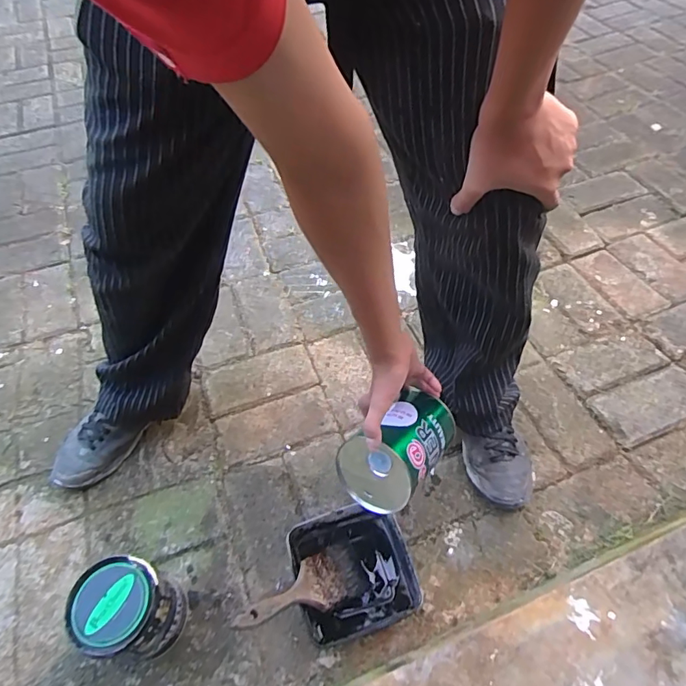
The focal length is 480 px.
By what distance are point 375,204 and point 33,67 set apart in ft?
6.380

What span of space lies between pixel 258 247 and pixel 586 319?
74.8 centimetres

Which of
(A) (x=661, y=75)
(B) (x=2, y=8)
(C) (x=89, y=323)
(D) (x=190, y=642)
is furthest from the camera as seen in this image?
(B) (x=2, y=8)

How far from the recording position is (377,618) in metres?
0.674

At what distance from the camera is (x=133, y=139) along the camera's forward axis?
0.457m

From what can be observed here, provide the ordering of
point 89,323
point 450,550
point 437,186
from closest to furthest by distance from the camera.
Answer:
point 437,186
point 450,550
point 89,323

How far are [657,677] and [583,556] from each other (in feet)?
0.729

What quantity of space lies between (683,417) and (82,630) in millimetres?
961

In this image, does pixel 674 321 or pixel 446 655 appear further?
pixel 674 321

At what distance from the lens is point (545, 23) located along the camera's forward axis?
0.312m

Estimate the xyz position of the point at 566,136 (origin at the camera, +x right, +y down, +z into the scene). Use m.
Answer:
(0.199, -0.183, 0.430)

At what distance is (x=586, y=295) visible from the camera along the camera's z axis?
1.045 meters

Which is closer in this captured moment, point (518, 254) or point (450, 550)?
point (518, 254)

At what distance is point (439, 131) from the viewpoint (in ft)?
1.499

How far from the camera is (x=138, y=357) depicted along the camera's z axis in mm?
708

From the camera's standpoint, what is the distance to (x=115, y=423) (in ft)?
2.569

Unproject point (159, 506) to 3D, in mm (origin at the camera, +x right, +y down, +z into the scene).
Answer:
(-295, 262, 776)

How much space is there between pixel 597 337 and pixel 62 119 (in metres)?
1.646

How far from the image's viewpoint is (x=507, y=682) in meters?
0.496

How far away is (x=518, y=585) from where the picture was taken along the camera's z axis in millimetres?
693

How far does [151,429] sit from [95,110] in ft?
1.830

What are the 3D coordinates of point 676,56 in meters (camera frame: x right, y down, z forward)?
(1.125, -0.967, 1.630)
